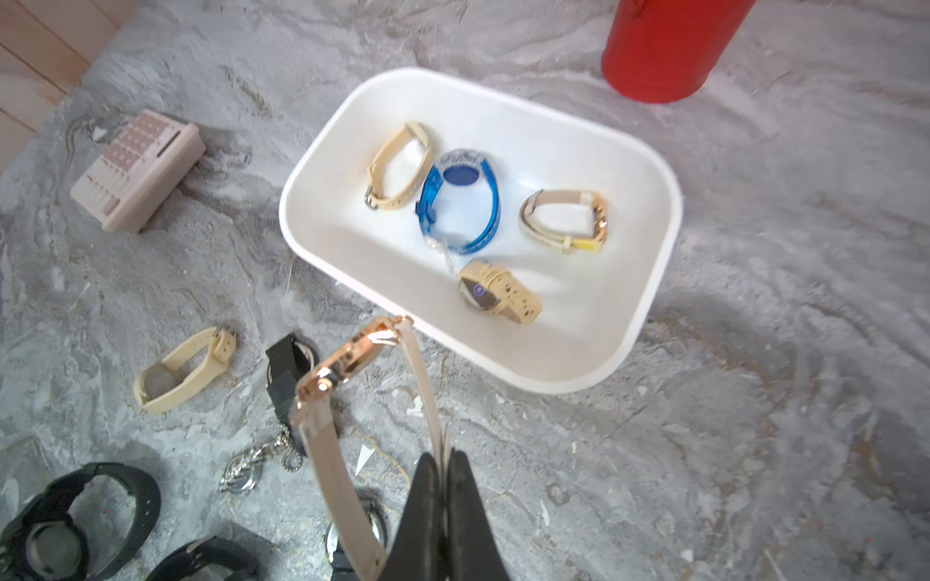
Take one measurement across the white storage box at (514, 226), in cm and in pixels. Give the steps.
Real size ≈ 24.2 cm
Endpoints: (332, 117), (649, 306)
Size in pixels = sqrt((649 - 332)^2 + (306 - 117)^2) = 369 px
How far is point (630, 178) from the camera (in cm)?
22.5
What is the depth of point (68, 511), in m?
0.254
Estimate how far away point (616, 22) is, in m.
0.276
